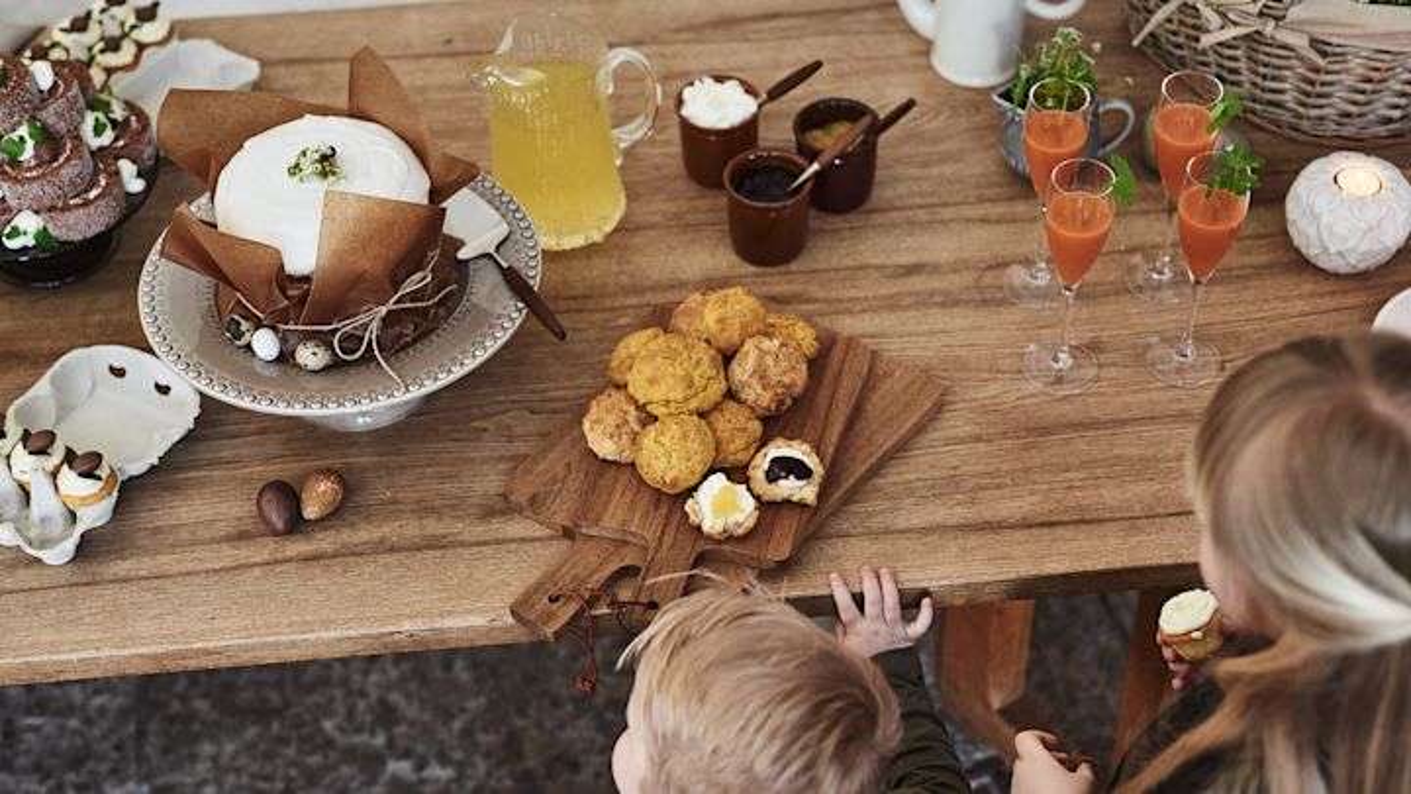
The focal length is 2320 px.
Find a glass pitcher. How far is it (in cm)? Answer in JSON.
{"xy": [561, 126], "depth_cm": 192.3}
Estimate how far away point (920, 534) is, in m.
1.747
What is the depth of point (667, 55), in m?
2.171
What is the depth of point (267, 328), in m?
1.746
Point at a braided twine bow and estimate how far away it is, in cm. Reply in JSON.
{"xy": [373, 320], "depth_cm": 174.5}
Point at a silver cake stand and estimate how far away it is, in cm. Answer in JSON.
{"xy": [353, 383], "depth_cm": 176.0}
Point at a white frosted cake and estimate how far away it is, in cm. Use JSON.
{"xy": [306, 175], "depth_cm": 173.8}
